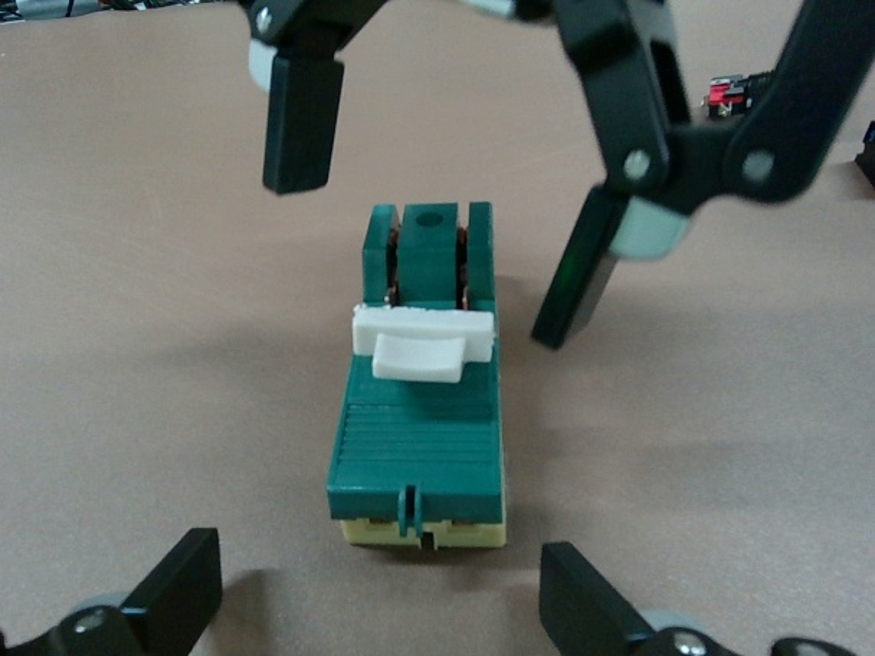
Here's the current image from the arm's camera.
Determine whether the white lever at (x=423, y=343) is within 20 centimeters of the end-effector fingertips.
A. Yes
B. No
A
